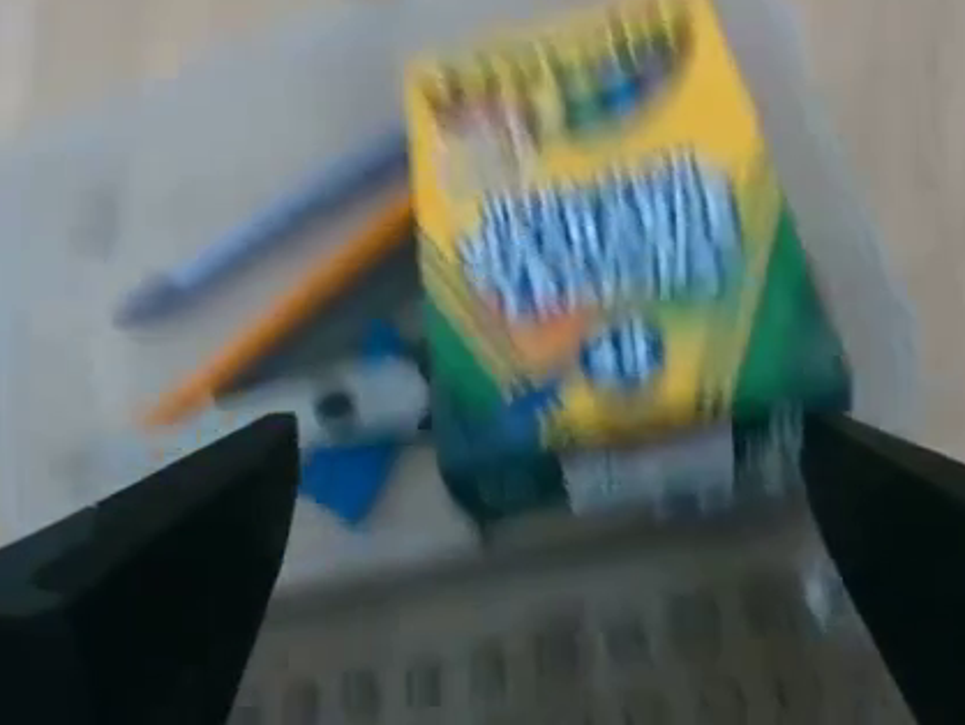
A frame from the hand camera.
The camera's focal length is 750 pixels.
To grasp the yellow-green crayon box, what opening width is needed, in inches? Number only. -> 3
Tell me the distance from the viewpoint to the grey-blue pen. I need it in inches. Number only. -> 9
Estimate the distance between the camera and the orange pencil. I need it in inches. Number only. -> 8
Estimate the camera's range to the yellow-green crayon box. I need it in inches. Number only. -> 6
